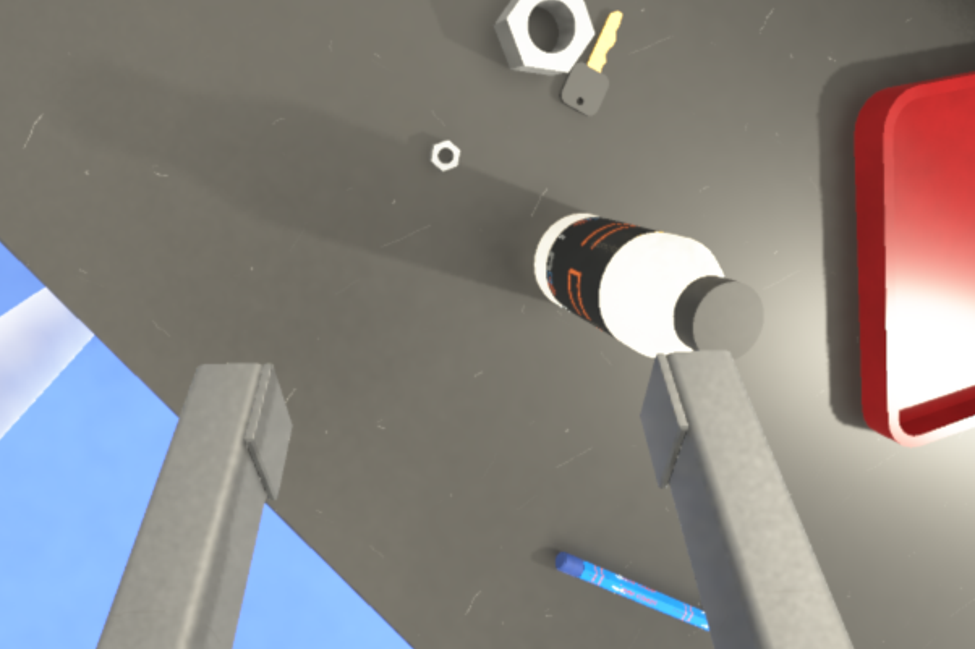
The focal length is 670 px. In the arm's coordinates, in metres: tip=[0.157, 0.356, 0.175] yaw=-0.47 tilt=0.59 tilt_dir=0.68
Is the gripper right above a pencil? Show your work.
Pencil: pixel (629, 589)
Spot straight below the gripper: (356, 245)
Offset right in the image ≈ 0.149 m
Offset up in the image ≈ -0.216 m
Image right, in the arm's axes = (cos(yaw), sin(yaw)) = (cos(-0.47), sin(-0.47)) = (0.892, -0.453)
Image up, in the arm's axes = (-sin(yaw), cos(yaw)) = (0.453, 0.892)
Move = offset right * image right + offset up * image up = 0.149 * (0.892, -0.453) + (-0.216) * (0.453, 0.892) = (0.035, -0.260) m
Target = tip + move = (0.157, 0.356) + (0.035, -0.260) = (0.192, 0.096) m
Length of the move = sqrt(0.035^2 + (-0.260)^2) = 0.262 m
Lined up (within 0.02 m)? 0.262 >= 0.02, so no
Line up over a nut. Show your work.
Nut: pixel (452, 156)
Spot straight below the gripper: (356, 245)
Offset right in the image ≈ 0.049 m
Offset up in the image ≈ 0.043 m
Image right, in the arm's axes = (cos(yaw), sin(yaw)) = (cos(-0.47), sin(-0.47)) = (0.892, -0.453)
Image up, in the arm's axes = (-sin(yaw), cos(yaw)) = (0.453, 0.892)
Move = offset right * image right + offset up * image up = 0.049 * (0.892, -0.453) + 0.043 * (0.453, 0.892) = (0.063, 0.016) m
Target = tip + move = (0.157, 0.356) + (0.063, 0.016) = (0.220, 0.372) m
Length of the move = sqrt(0.063^2 + 0.016^2) = 0.065 m
Lined up before the move (within 0.02 m)? 0.065 >= 0.02, so no
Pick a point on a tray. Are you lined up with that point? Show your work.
Tray: pixel (925, 256)
Spot straight below the gripper: (356, 245)
Offset right in the image ≈ 0.358 m
Offset up in the image ≈ -0.030 m
Image right, in the arm's axes = (cos(yaw), sin(yaw)) = (cos(-0.47), sin(-0.47)) = (0.892, -0.453)
Image up, in the arm's axes = (-sin(yaw), cos(yaw)) = (0.453, 0.892)
Move = offset right * image right + offset up * image up = 0.358 * (0.892, -0.453) + (-0.030) * (0.453, 0.892) = (0.306, -0.189) m
Target = tip + move = (0.157, 0.356) + (0.306, -0.189) = (0.463, 0.167) m
Length of the move = sqrt(0.306^2 + (-0.189)^2) = 0.360 m
Lined up (within 0.02 m)? 0.360 >= 0.02, so no
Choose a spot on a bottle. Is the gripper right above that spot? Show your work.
Bottle: pixel (647, 287)
Spot straight below the gripper: (356, 245)
Offset right in the image ≈ 0.101 m
Offset up in the image ≈ -0.007 m
Image right, in the arm's axes = (cos(yaw), sin(yaw)) = (cos(-0.47), sin(-0.47)) = (0.892, -0.453)
Image up, in the arm's axes = (-sin(yaw), cos(yaw)) = (0.453, 0.892)
Move = offset right * image right + offset up * image up = 0.101 * (0.892, -0.453) + (-0.007) * (0.453, 0.892) = (0.087, -0.052) m
Target = tip + move = (0.157, 0.356) + (0.087, -0.052) = (0.244, 0.304) m
Length of the move = sqrt(0.087^2 + (-0.052)^2) = 0.101 m
Lined up (within 0.02 m)? 0.101 >= 0.02, so no
